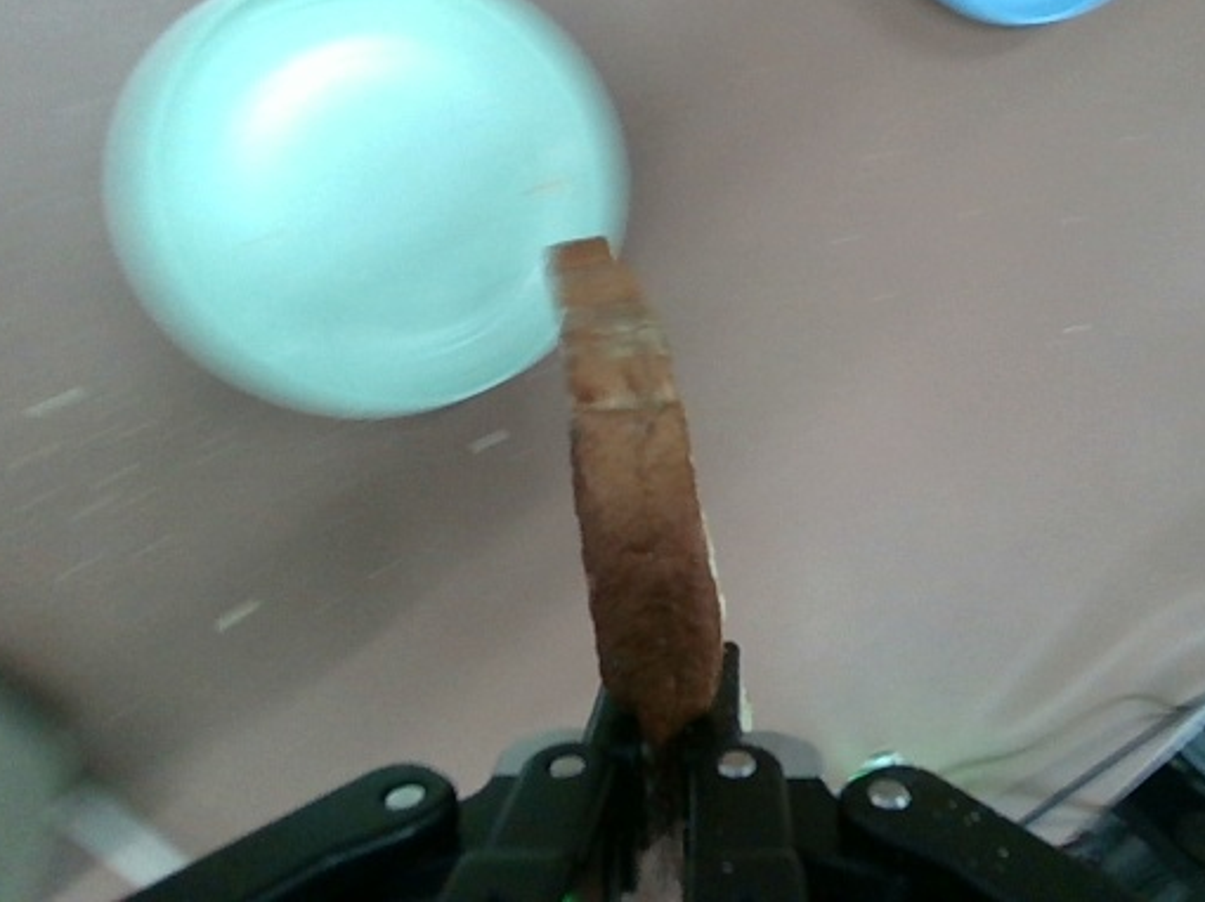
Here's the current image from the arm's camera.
Question: The bread slice located at x=653, y=589 — real length (mm)?
Answer: 82

Question: Give the depth of the blue plate located at x=357, y=145 relative to the camera. (Unit: mm)
Answer: 411

Question: Ignore everything else; how wide is the bread slice located at x=653, y=589 (mm)?
Answer: 16

